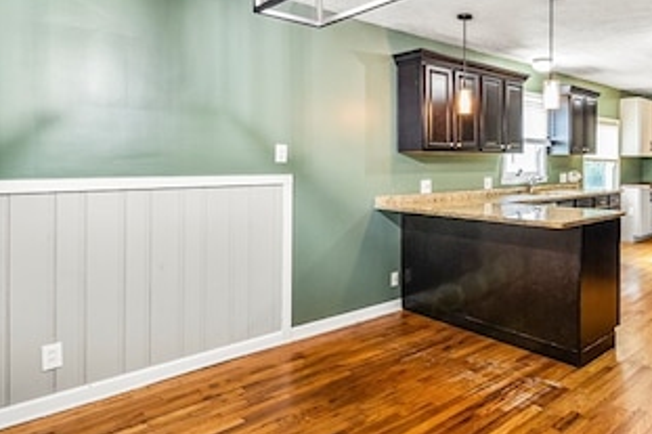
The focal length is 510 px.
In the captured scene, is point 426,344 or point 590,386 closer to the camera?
point 590,386

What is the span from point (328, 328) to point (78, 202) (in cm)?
195

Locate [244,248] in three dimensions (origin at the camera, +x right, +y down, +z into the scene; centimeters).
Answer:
(-50, 19, 373)

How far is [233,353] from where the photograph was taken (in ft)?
12.2

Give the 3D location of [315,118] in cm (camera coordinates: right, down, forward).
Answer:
(-3, -78, 396)

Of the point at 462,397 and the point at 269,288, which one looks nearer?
the point at 462,397

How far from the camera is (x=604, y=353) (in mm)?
3271

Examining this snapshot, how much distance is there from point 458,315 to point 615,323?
118 centimetres

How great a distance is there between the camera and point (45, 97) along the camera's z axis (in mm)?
3028

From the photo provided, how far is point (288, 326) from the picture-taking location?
156 inches

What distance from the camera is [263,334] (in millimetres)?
3854

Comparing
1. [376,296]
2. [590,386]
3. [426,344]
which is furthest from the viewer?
[376,296]

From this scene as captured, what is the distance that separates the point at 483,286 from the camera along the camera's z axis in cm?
376

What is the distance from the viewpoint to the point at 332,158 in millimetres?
4090

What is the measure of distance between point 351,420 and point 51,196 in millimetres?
1972

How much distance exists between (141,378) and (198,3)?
232 cm

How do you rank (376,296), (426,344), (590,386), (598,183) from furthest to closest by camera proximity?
(598,183)
(376,296)
(426,344)
(590,386)

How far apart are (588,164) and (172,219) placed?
238 inches

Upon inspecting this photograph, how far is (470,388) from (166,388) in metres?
1.77

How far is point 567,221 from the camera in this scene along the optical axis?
2.95m

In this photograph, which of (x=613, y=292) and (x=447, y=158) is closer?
(x=613, y=292)

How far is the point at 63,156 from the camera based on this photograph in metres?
3.11

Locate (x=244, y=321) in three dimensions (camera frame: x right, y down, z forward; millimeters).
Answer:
(-488, 685, 3770)
